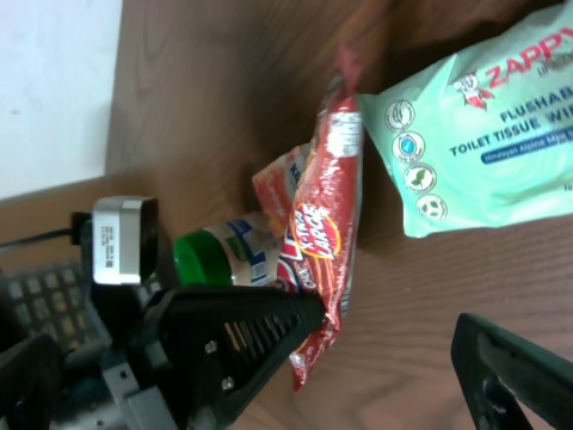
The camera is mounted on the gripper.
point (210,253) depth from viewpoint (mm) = 298
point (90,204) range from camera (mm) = 902
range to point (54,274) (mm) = 503
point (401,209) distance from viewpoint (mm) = 231
